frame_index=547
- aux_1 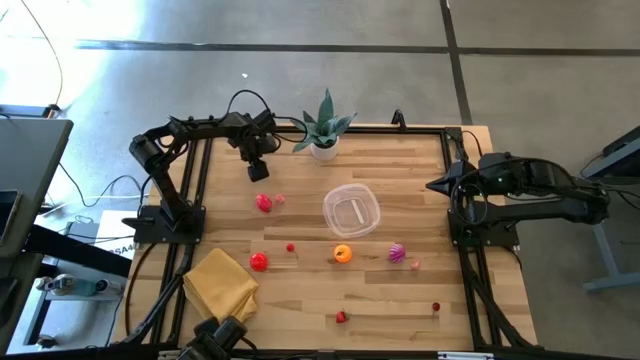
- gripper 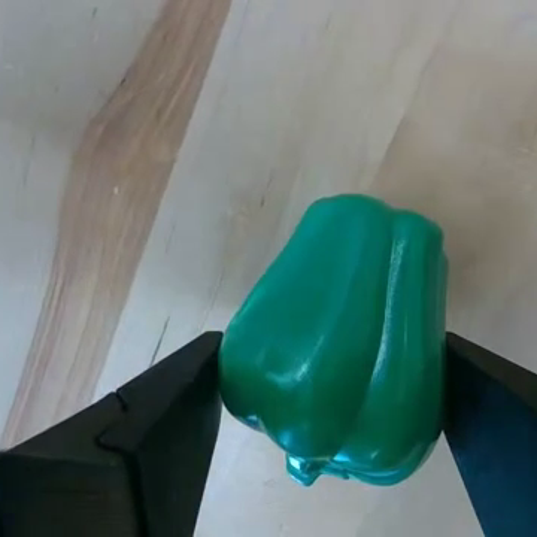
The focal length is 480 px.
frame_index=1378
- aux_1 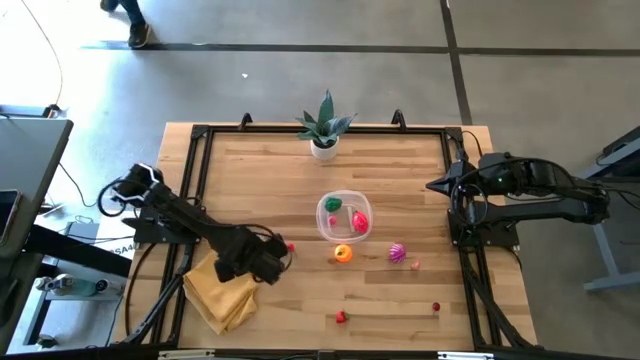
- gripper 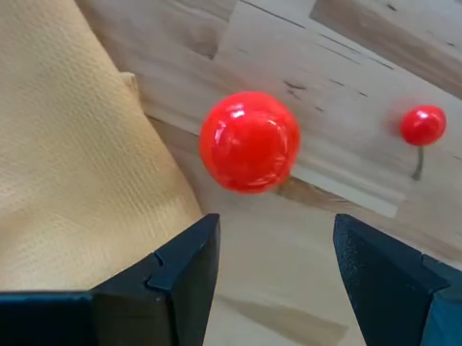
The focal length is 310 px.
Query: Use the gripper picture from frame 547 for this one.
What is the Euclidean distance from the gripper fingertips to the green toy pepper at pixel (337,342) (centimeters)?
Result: 2.0 cm
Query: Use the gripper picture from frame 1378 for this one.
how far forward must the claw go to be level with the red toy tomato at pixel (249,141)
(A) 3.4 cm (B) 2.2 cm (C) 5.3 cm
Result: (C)
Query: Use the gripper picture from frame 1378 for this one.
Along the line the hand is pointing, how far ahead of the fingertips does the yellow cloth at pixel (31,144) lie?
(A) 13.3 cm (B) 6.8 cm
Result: (B)
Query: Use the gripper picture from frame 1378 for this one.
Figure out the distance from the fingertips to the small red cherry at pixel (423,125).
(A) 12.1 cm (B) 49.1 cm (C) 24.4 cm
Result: (A)
